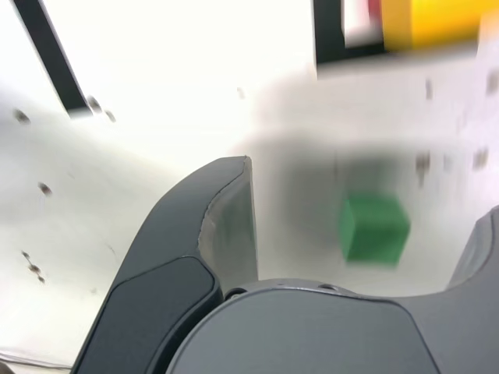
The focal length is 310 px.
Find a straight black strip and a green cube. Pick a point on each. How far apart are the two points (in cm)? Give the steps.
Straight black strip: pixel (61, 81), depth ≈ 22.0 cm
Green cube: pixel (375, 226), depth ≈ 22.1 cm
Difference across the image ≈ 25.2 cm
Depth difference = 22.1 - 22.0 = 0.1 cm
Straight-line distance = √(difference across the image² + depth difference²) = √(25.2² + 0.1²) = 25.2 cm
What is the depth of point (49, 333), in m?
0.40
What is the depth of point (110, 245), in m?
0.30
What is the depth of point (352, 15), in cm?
18.2
